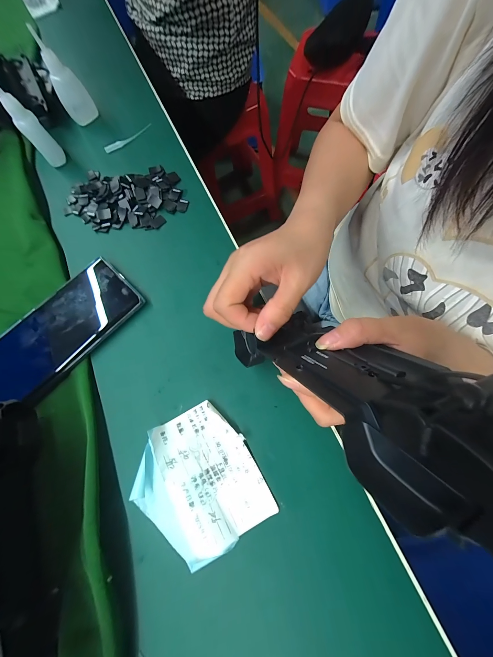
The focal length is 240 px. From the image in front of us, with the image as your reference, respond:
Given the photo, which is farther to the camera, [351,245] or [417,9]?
[351,245]

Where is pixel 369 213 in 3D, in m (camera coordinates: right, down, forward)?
(0.155, -0.144, 0.298)

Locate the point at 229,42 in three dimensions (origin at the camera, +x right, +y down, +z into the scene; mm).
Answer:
(-37, -630, 522)

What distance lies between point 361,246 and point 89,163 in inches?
14.13

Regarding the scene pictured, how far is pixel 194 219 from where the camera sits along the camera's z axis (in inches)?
10.27

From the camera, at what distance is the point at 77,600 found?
16.1 centimetres

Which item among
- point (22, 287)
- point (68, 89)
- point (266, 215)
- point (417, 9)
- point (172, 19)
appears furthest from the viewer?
point (266, 215)

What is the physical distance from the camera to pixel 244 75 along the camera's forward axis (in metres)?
0.598

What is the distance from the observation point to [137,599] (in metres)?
0.166

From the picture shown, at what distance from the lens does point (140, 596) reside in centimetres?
16.7

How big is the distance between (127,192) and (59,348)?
18.1 cm

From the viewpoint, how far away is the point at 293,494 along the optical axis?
7.35 inches

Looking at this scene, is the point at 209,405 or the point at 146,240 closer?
the point at 209,405

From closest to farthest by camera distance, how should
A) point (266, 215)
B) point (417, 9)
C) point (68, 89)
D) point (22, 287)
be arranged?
point (417, 9), point (22, 287), point (68, 89), point (266, 215)

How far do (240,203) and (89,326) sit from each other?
93.7 cm

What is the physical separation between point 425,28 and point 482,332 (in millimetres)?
211

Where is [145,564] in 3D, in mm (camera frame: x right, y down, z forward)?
(-75, 175, 176)

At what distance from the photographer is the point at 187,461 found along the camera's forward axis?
19.2 centimetres

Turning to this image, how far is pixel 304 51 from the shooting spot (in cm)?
72.6

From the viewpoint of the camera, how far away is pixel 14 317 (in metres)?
0.236

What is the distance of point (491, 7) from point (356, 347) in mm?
190

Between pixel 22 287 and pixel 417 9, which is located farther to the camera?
pixel 22 287

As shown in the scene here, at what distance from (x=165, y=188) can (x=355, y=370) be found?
0.277 m
